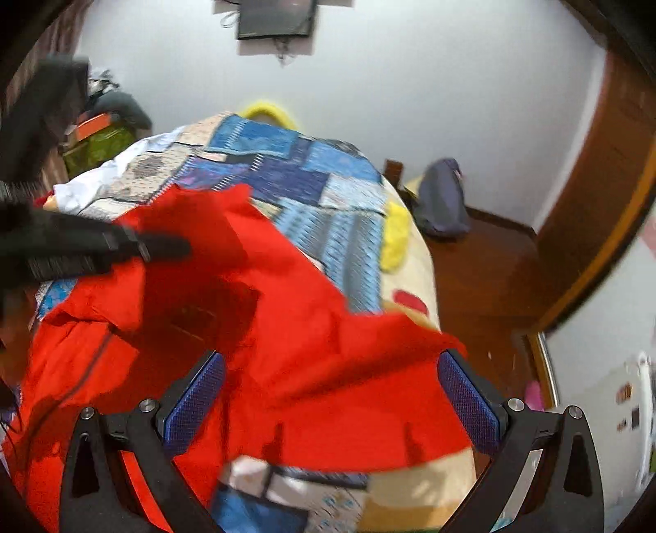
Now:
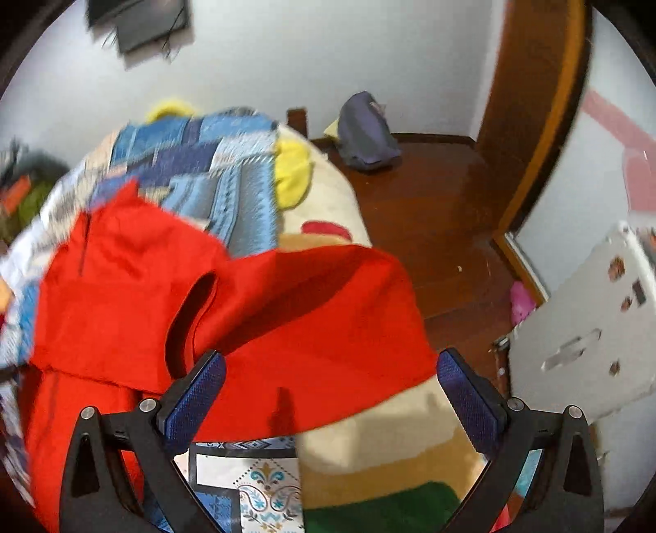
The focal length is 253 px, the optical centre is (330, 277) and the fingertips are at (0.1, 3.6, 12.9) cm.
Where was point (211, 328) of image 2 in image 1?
[323, 371]
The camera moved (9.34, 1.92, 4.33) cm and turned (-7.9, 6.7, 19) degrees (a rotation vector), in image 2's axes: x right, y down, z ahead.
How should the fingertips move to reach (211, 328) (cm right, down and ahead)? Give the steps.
Same point in image 1: (323, 371)
Lens distortion: too large to triangulate
Depth ≈ 17.8 cm
Right of the camera ≈ -9.2 cm
Down from the camera ≈ 4.0 cm
Offset = (right, down, depth) − fingertips = (-9.2, 4.0, 17.8) − (0.1, 3.6, 12.9) = (-9.3, 0.4, 4.9) cm
Between the fingers? no
